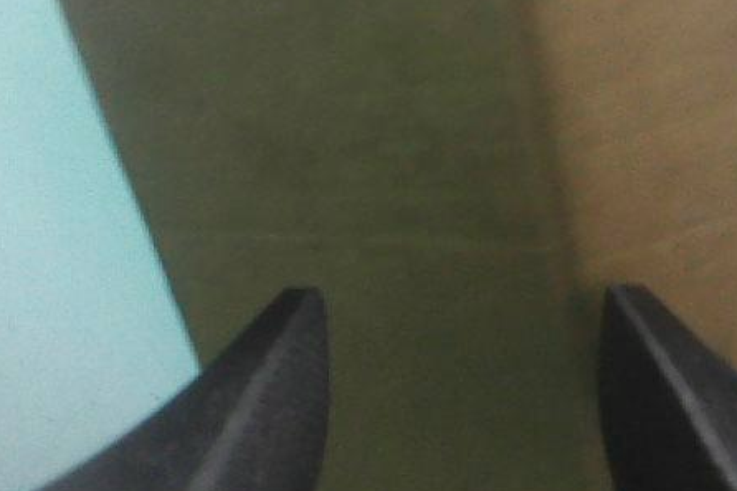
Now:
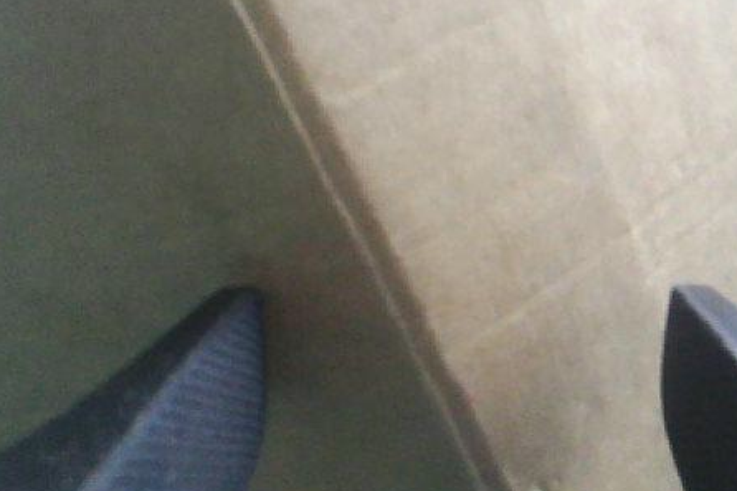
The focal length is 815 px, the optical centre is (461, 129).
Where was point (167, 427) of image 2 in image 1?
on the gripper
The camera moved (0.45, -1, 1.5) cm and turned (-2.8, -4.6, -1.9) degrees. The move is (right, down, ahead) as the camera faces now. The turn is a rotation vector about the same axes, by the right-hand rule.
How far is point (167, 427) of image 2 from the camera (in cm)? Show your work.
Same point in image 1: it moves with the camera, so can't triangulate
Estimated depth ≈ 8.5 cm
